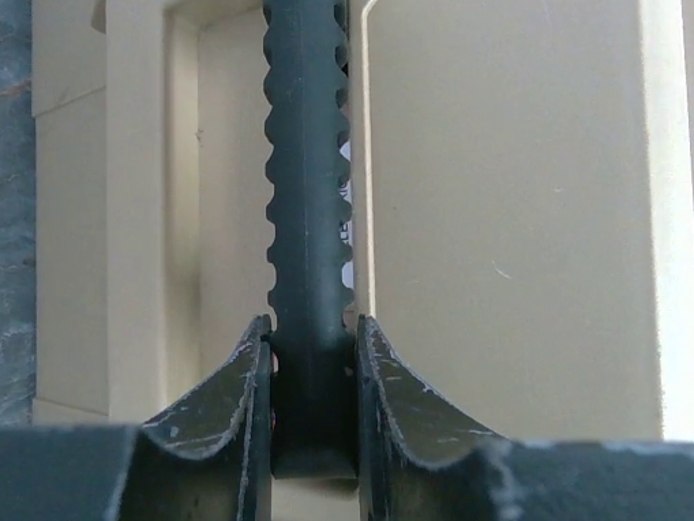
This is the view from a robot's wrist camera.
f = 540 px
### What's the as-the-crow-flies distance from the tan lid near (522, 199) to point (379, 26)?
roughly 0.070 metres

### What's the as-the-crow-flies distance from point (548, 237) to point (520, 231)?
roughly 0.008 metres

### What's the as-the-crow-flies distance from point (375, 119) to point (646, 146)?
roughly 0.076 metres

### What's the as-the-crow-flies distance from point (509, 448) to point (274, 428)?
roughly 0.076 metres

